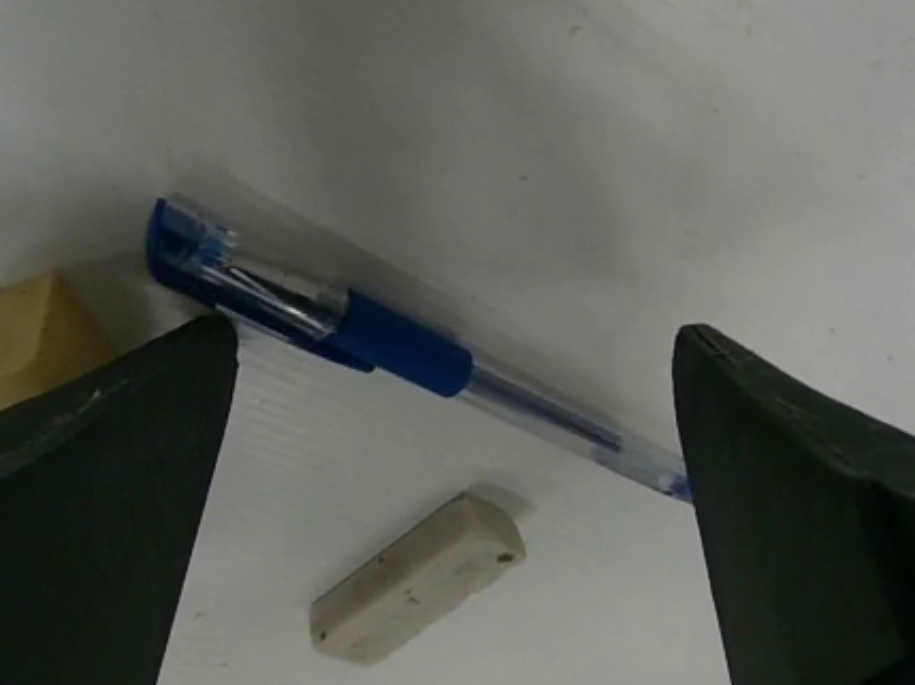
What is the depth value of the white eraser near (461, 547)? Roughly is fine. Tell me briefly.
It's 188 millimetres away.
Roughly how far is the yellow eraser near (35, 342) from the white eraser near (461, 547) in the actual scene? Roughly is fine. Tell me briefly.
Roughly 105 millimetres.
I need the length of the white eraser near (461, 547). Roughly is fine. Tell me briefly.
56 millimetres.
